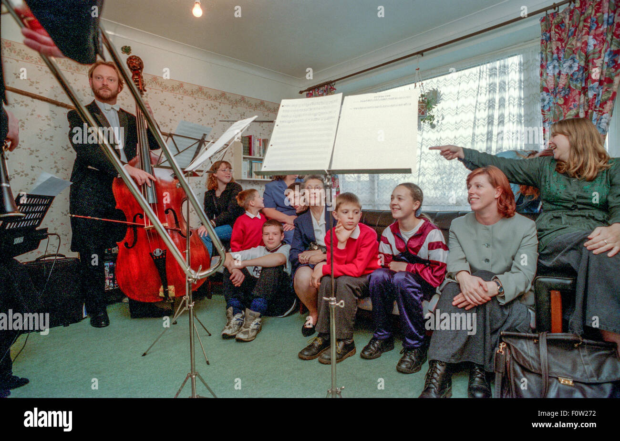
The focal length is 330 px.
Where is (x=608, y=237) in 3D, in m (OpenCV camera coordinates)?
(1.21, 0.07, 1.32)

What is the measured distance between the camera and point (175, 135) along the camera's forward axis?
194 cm

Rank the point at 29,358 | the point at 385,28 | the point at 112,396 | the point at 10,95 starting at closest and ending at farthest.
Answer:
the point at 112,396
the point at 29,358
the point at 10,95
the point at 385,28

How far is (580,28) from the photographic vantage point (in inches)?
93.6

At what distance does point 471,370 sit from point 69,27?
1.72 meters

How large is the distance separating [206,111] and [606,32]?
367 centimetres

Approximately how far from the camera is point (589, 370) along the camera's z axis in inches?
44.4

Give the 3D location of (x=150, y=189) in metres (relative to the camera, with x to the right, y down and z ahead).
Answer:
(-0.98, -0.19, 2.01)

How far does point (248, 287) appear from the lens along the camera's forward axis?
2234mm

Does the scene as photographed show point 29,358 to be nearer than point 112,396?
No

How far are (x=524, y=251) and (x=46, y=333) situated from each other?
2.81 m

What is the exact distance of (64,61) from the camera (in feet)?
9.75

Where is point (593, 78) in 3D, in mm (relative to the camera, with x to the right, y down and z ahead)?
(2013, -1009, 2314)

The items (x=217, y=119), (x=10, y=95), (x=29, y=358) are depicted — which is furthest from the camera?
(x=217, y=119)

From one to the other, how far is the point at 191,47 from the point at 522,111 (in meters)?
3.47

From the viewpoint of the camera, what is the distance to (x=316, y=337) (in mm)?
1812

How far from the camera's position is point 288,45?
3.58 metres

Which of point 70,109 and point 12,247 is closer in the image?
point 12,247

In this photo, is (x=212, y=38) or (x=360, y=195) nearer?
(x=212, y=38)

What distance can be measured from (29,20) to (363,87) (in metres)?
4.16

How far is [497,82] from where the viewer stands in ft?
10.3

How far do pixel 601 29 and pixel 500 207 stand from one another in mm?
1855

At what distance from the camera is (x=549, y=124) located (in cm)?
255
